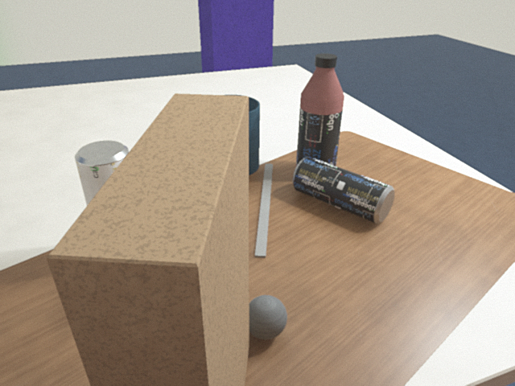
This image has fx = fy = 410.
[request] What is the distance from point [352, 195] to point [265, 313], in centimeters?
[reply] 22.7 centimeters
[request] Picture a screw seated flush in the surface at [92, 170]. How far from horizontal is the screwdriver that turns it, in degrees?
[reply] 0°
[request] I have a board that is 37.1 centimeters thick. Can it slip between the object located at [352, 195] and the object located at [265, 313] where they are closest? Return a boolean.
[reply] False
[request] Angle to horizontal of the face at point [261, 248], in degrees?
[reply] 0°
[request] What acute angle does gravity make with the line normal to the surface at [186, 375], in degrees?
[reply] 90°
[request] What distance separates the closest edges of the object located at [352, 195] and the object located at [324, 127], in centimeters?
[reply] 0.6 centimeters
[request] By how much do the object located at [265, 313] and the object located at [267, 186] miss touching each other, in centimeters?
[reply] 8.7 centimeters
